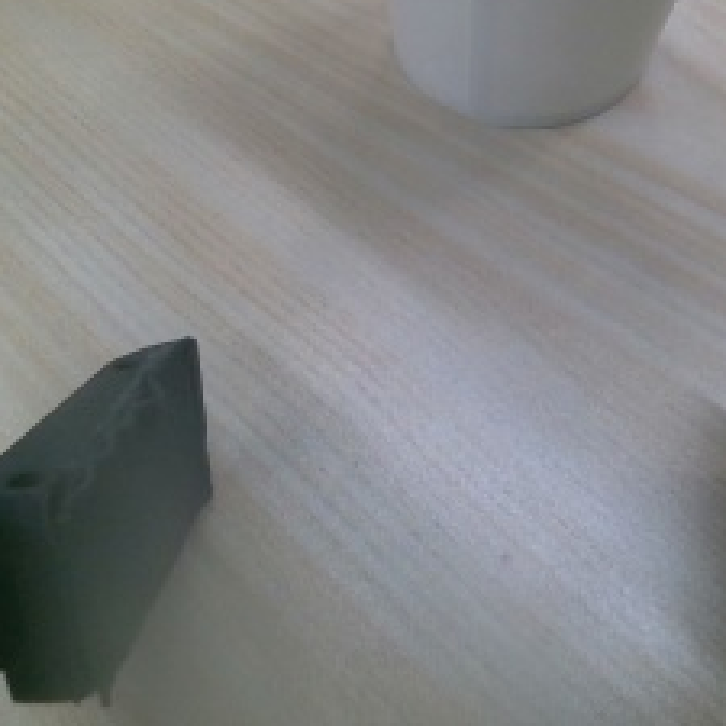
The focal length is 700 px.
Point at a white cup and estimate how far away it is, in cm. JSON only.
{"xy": [527, 27], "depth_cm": 12.3}
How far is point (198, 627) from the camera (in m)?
0.095
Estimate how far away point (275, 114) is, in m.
0.143
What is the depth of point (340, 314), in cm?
12.0
